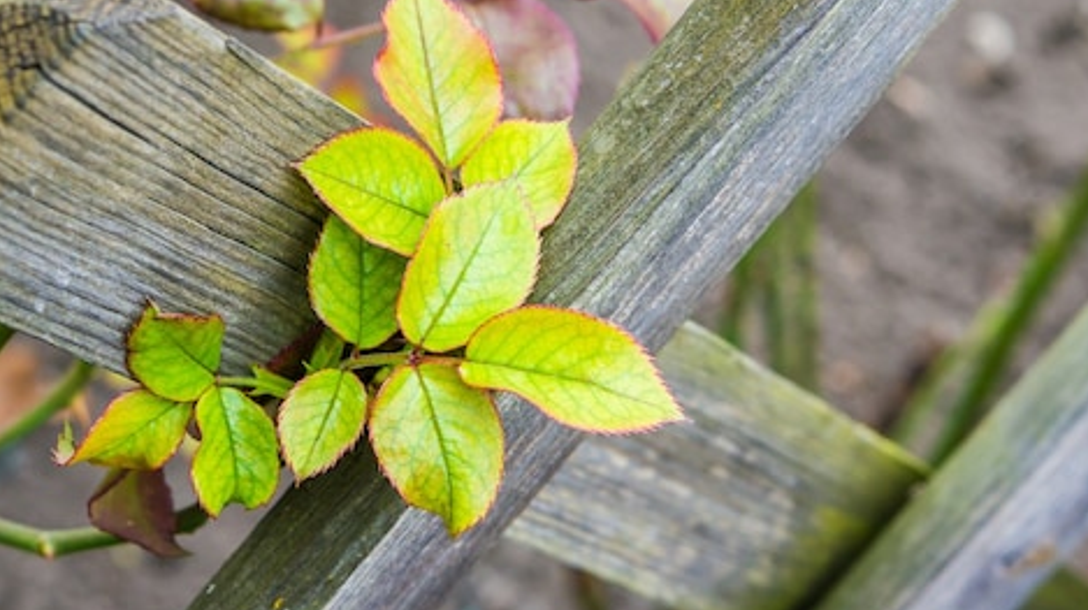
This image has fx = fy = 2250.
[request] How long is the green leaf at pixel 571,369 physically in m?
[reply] ~0.04 meters
